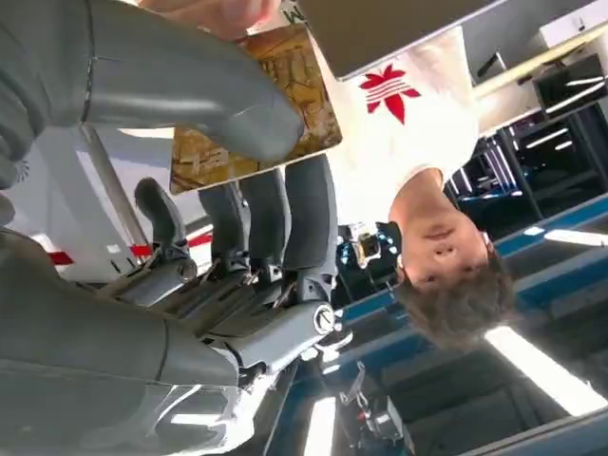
The point at column 540, row 437 nearer to the lens than the point at column 543, row 43?
A: Yes
B: No
=> A
Which is the far one, the point at column 525, row 104 or the point at column 53, row 180?
A: the point at column 525, row 104
B: the point at column 53, row 180
=> A
The point at column 89, row 159 and the point at column 53, row 180: distance?
A: 4.1 feet
B: 8.0 feet
C: 15.7 feet
D: 2.1 feet
=> D
Looking at this photo, what's the depth of the point at column 577, row 299?
A: 6.2 feet
B: 12.3 feet
=> B
Report the depth value at the point at column 89, row 159.
A: 19.8 feet
B: 6.1 feet
C: 11.0 feet
=> B
Need depth of the point at column 66, row 172 from the camera.
A: 4.4 feet
B: 2.2 feet
=> A
